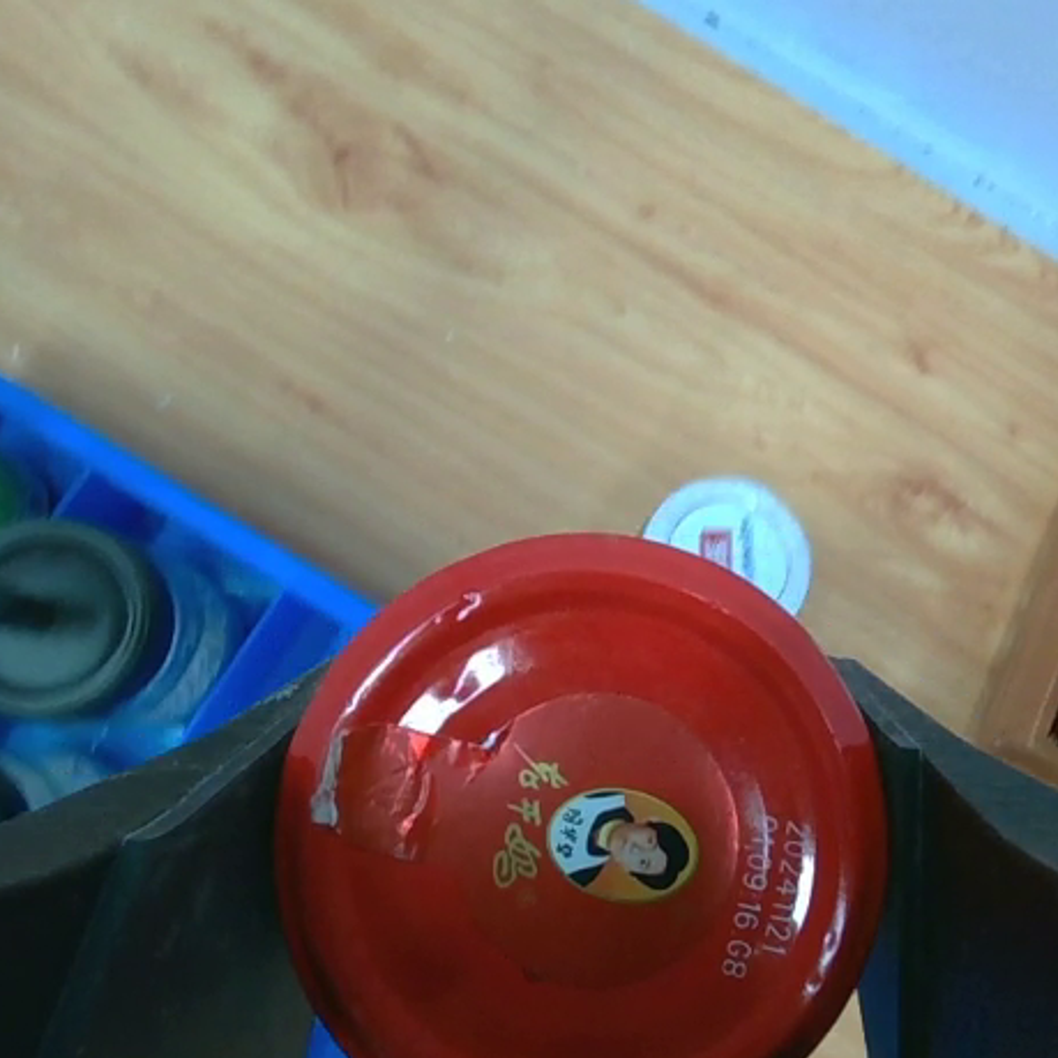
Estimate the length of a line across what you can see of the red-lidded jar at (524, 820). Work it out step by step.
Actual span ≈ 6.2 cm
Endpoints: (280, 820), (883, 820)
Span in the image = 883 − 280 = 603 px
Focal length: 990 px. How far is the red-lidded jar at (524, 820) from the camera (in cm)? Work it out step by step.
Depth = focal length × actual span / span in the image = 990 × 6.2 / 603 = 10.2 cm
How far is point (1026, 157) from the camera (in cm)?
48.7
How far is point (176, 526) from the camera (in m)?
0.335
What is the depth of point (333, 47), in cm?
46.5
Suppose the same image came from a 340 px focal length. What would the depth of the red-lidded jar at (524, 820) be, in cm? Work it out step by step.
Depth = focal length × actual span / span in the image = 340 × 6.2 / 603 = 3.5 cm
